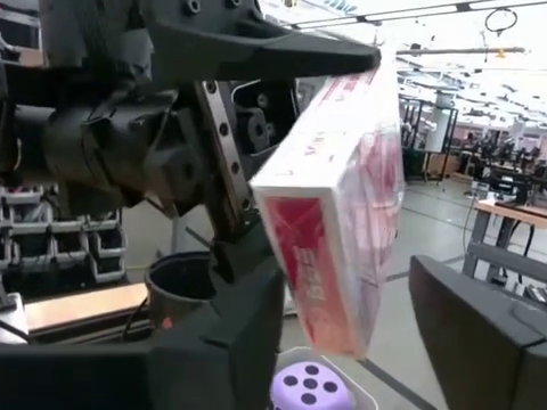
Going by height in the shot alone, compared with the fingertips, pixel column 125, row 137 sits higher.
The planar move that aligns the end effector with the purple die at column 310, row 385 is 0 in left and 11 in down.
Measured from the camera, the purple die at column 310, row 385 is 16 in away.
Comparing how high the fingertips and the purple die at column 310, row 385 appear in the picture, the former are higher.
